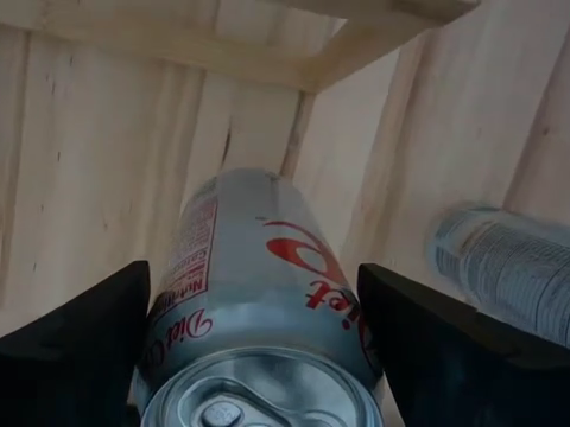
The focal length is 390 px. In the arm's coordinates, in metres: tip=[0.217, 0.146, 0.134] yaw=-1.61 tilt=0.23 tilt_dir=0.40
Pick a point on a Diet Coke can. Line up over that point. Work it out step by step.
Diet Coke can: pixel (251, 307)
Going straight down, the gripper lands at: (265, 284)
Error right in the picture ≈ -0.003 m
Error up in the picture ≈ 0.001 m
Picture right, in the arm's axes = (cos(yaw), sin(yaw)) = (cos(-1.61), sin(-1.61)) = (-0.039, -0.999)
Picture up, in the arm's axes = (-sin(yaw), cos(yaw)) = (0.999, -0.039)
Move = error right × picture right + error up × picture up = -0.003 × (-0.039, -0.999) + 0.001 × (0.999, -0.039) = (0.001, 0.003) m
Target = tip + move = (0.217, 0.146) + (0.001, 0.003) = (0.218, 0.149) m
Distance to move = √(0.001² + 0.003²) = 0.003 m
Lined up to begin with (within 0.02 m)? 0.003 < 0.02, so yes
